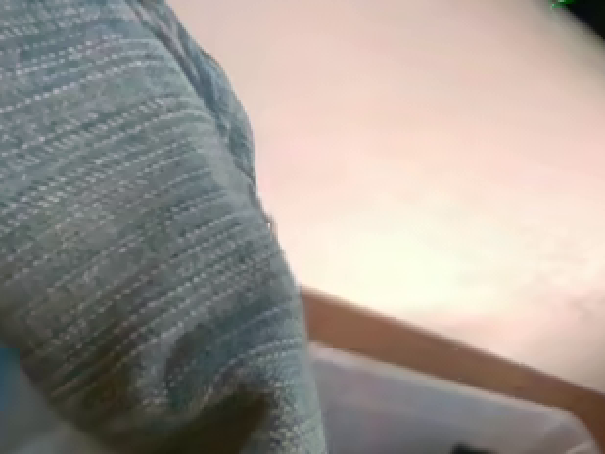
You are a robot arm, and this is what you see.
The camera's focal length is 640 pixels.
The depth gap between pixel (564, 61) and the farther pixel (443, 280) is nineteen centimetres.
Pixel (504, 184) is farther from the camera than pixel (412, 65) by thirteen centimetres.
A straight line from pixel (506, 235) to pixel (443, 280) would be nine centimetres long.
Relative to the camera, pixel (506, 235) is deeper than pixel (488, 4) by twenty-one centimetres.
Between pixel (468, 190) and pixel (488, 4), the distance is twenty-one centimetres.
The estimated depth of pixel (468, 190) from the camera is seventy centimetres.
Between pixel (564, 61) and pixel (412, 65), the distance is fifteen centimetres.
